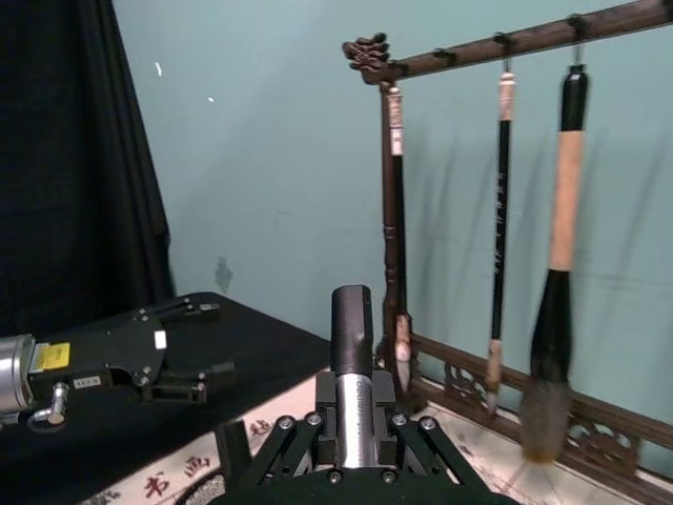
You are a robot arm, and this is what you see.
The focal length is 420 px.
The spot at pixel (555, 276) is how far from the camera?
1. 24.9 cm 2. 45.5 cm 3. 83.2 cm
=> 1
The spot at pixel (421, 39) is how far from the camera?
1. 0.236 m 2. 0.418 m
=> 2
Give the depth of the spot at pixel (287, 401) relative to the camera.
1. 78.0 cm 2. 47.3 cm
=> 2
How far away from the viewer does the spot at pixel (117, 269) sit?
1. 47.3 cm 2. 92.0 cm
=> 2
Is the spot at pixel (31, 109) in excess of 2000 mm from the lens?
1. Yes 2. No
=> 2
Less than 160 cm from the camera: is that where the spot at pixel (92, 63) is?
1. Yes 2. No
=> 1
